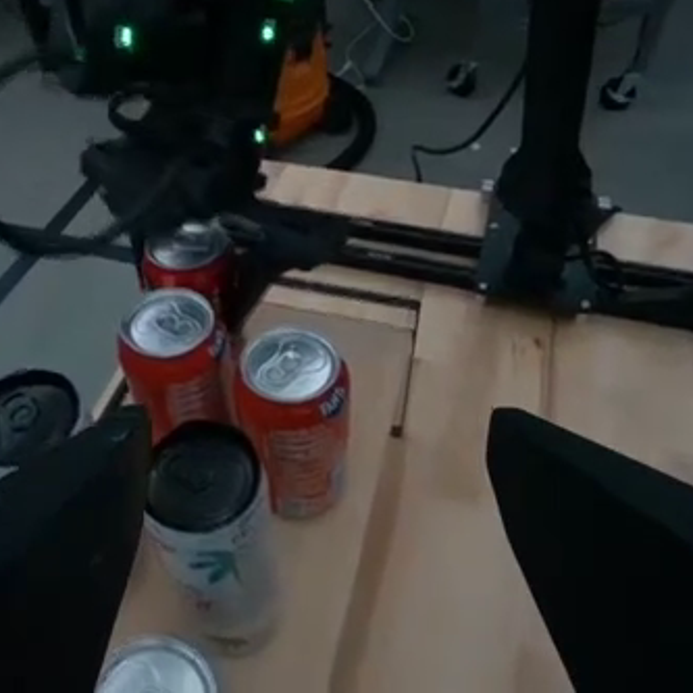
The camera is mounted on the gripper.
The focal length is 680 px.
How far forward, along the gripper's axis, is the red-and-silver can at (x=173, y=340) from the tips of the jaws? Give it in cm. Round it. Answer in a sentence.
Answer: The approach depth from the fingertips to the red-and-silver can at (x=173, y=340) is about 25 cm.
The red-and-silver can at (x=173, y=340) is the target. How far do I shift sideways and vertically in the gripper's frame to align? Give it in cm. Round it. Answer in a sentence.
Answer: Aligning the claw with the red-and-silver can at (x=173, y=340) in the end effector's frame takes 6 cm left and 8 cm down.
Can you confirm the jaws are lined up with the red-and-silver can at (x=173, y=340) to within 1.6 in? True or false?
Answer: false
